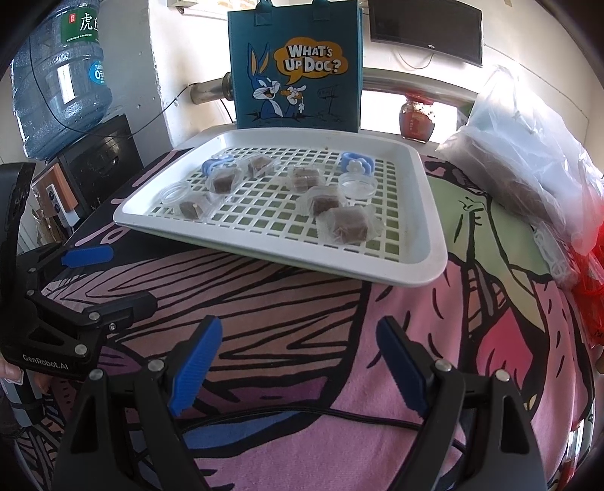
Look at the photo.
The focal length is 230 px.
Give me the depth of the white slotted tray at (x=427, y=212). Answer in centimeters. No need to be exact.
16
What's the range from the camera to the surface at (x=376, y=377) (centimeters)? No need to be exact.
11
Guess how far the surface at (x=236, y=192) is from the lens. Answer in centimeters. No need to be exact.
24
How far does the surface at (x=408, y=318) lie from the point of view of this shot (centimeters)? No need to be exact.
14
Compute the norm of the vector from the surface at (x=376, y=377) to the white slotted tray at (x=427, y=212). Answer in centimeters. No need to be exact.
13
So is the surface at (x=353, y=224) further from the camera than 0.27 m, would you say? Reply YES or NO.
NO.
